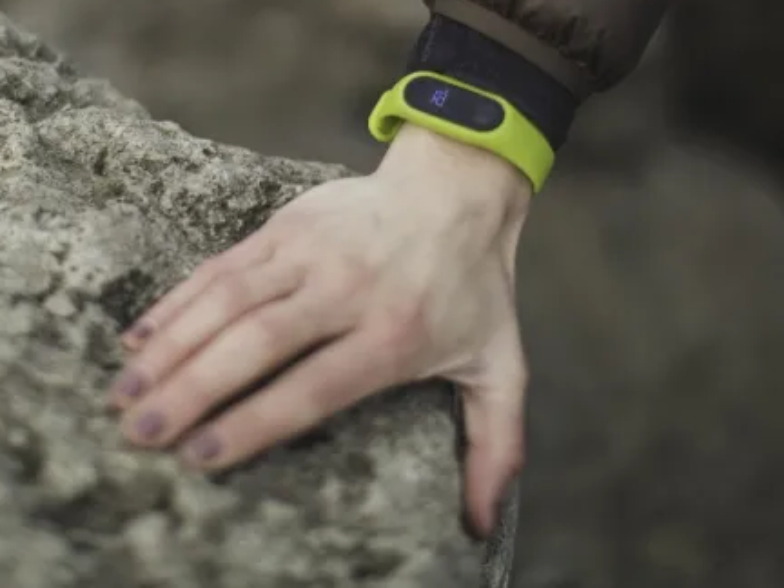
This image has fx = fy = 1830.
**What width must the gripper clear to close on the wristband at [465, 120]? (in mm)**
That'd be about 19 millimetres.

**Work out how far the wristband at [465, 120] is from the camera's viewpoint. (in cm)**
Approximately 63.4 centimetres.

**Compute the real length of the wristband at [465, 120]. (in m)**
0.063 metres or so.

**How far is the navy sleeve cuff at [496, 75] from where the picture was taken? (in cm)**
The camera is 64.1 centimetres from the navy sleeve cuff at [496, 75].

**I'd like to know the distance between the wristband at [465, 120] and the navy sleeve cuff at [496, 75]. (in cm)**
I'd say 2.1 centimetres.

